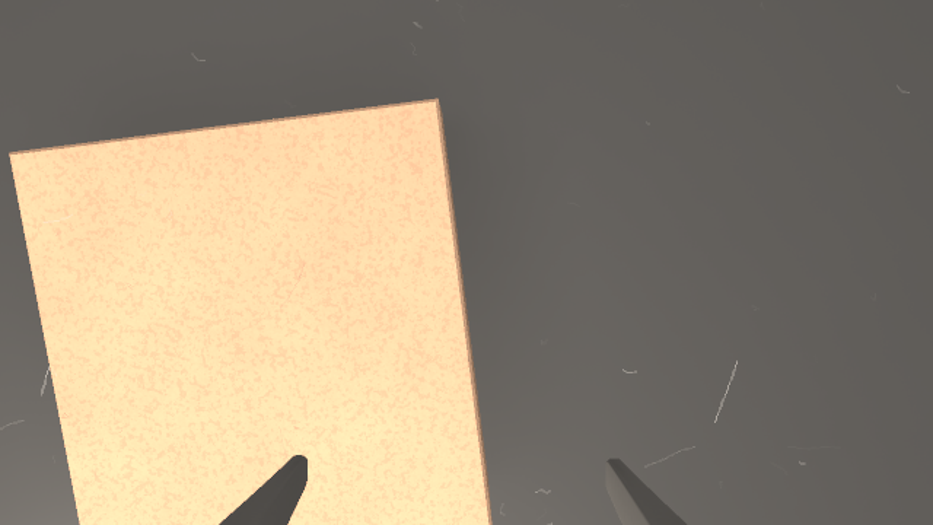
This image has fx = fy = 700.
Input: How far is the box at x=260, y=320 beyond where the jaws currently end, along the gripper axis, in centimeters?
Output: 4.1
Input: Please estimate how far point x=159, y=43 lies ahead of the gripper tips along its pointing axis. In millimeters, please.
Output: 78
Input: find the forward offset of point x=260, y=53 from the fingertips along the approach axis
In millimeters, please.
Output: 78
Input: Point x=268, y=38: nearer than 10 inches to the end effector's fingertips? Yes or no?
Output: yes
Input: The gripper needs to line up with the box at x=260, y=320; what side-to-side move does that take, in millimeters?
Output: left: 51
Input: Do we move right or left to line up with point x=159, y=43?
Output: left
